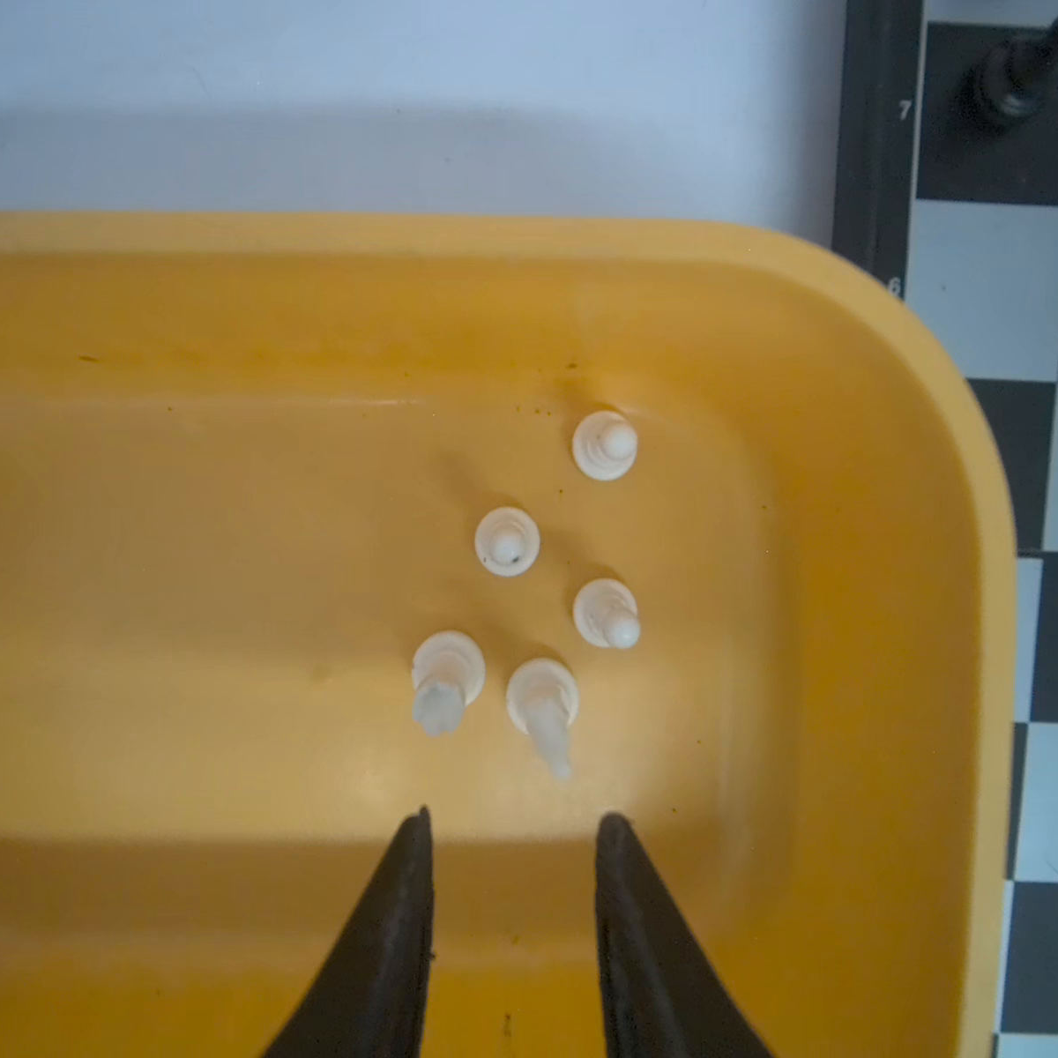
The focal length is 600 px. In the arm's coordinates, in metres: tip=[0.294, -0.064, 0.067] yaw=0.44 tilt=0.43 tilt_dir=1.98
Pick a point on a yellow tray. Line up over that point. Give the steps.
Yellow tray: pixel (93, 475)
Going straight down, the gripper lands at: (508, 723)
Offset right in the picture ≈ -0.103 m
Offset up in the picture ≈ 0.057 m
Picture right, in the arm's axes = (cos(yaw), sin(yaw)) = (cos(0.44), sin(0.44)) = (0.905, 0.426)
Picture up, in the arm's axes = (-sin(yaw), cos(yaw)) = (-0.426, 0.905)
Move = offset right × picture right + offset up × picture up = -0.103 × (0.905, 0.426) + 0.057 × (-0.426, 0.905) = (-0.117, 0.008) m
New position = tip + move = (0.294, -0.064) + (-0.117, 0.008) = (0.177, -0.056) m
Length of the move = √((-0.117)² + 0.008²) = 0.117 m
Lined up before moving (within 0.02 m)? 0.117 ≥ 0.02, so no
